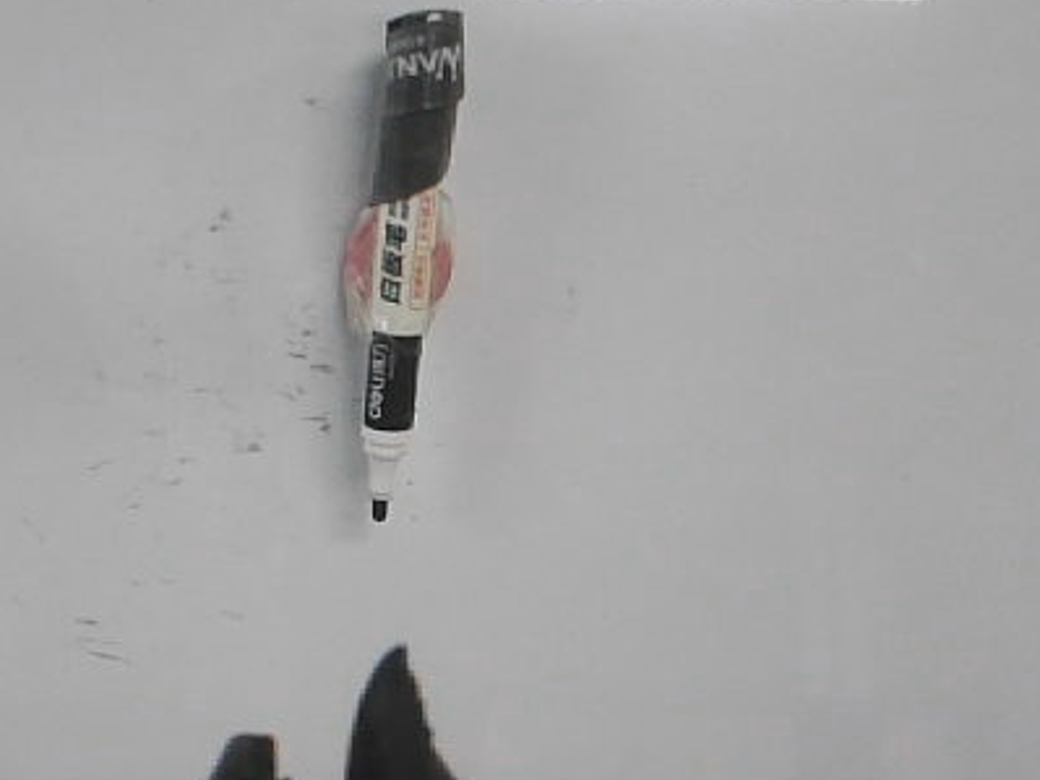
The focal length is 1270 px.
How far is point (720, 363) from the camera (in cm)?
37.2
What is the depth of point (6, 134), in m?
0.352
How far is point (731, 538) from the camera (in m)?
0.394
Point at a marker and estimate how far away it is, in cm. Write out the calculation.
Position in the image: (397, 264)
Edge pixels: (344, 261), (448, 268)
Span in the image = √((448 - 344)² + (268 - 261)²) = 104 px
Real span ≈ 2.8 cm
Depth = focal length · real span / span in the image = 1270 · 2.8 / 104 = 34.2 cm
